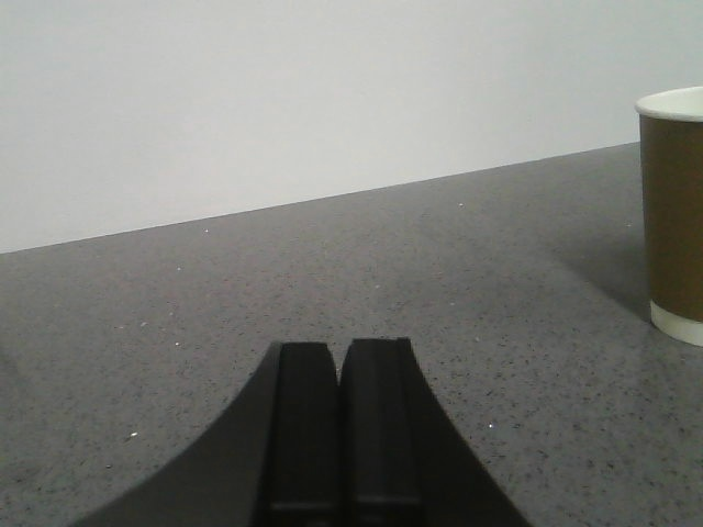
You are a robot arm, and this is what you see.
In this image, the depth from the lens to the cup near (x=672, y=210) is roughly 0.289m.
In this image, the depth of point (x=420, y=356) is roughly 0.330m.
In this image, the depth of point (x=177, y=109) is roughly 0.630m.
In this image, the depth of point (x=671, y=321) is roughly 0.313m.
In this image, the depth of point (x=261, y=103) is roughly 0.642m.
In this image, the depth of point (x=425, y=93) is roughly 0.664m.
